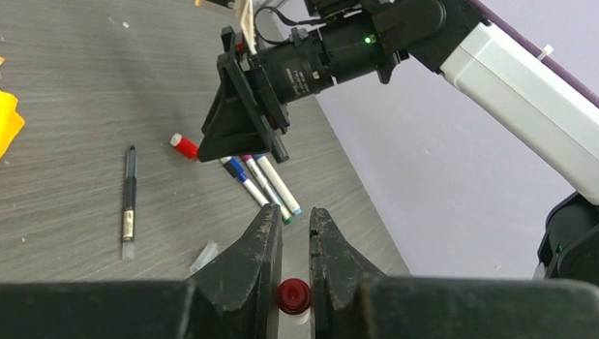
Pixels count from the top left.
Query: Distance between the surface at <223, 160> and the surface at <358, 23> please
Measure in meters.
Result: 0.235
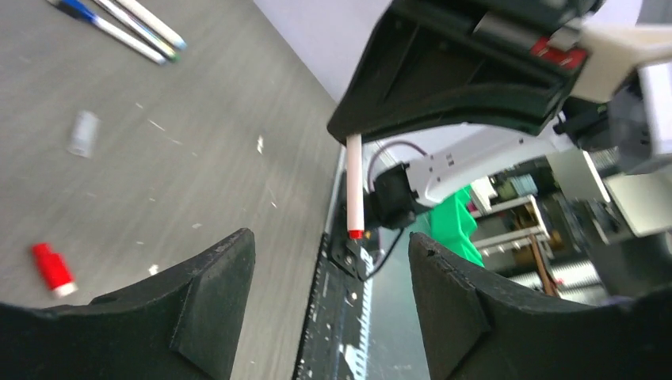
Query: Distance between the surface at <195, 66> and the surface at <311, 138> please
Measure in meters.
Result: 0.224
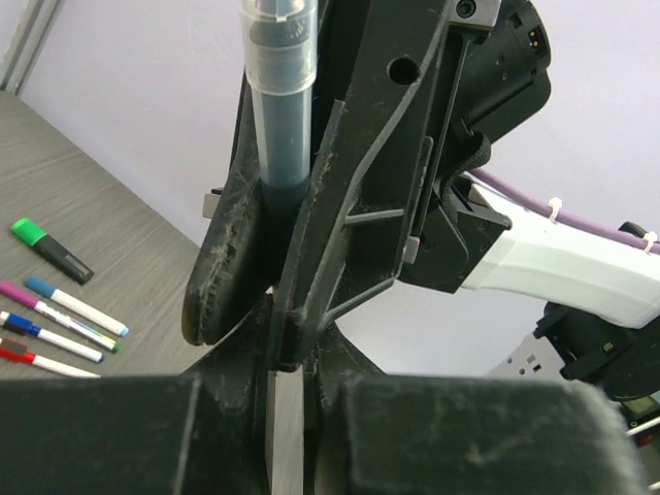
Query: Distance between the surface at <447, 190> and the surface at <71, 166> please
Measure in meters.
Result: 0.622
